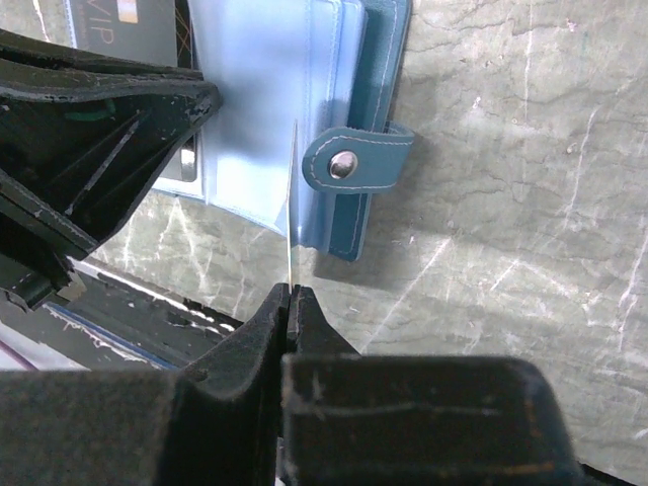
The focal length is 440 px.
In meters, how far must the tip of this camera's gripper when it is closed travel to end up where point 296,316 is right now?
0.039

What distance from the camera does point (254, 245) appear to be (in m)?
0.221

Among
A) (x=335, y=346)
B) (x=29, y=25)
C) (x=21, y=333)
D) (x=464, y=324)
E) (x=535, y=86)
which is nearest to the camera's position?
(x=335, y=346)

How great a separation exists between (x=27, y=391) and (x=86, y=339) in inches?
14.44

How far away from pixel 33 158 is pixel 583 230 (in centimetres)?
17.9

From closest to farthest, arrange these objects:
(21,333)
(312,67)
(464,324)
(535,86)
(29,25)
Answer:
(535,86)
(312,67)
(464,324)
(29,25)
(21,333)

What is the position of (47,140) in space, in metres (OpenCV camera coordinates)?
(-0.088, -0.033, 0.136)

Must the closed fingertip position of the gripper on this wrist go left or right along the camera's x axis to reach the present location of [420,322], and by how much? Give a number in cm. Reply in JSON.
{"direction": "right", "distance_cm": 5.2}

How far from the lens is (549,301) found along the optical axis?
16.1 cm

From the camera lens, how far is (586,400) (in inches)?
6.70

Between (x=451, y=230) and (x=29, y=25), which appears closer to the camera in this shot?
(x=451, y=230)

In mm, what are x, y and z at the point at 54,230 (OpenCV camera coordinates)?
(-92, -4, 146)

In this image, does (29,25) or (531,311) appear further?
(29,25)

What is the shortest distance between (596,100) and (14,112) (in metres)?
0.169

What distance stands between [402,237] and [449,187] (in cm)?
2.9

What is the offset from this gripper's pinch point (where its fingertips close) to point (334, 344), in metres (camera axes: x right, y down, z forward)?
(0.012, 0.003, -0.058)

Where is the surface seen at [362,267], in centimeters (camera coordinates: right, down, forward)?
(1.7, 1.1, 19.5)

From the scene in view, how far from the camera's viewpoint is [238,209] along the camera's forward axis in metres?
0.203

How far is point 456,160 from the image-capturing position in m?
0.155

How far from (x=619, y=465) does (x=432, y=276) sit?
0.339 feet

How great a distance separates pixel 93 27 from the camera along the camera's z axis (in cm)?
18.6

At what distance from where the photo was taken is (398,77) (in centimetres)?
15.3

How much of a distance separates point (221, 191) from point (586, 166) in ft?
0.479

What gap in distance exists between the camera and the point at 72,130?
0.141 metres

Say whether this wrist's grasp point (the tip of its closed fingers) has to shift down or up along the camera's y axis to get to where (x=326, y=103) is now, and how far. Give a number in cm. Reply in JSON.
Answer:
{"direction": "up", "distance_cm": 6.8}

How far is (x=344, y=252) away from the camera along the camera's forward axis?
0.187m

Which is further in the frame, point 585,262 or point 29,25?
point 29,25
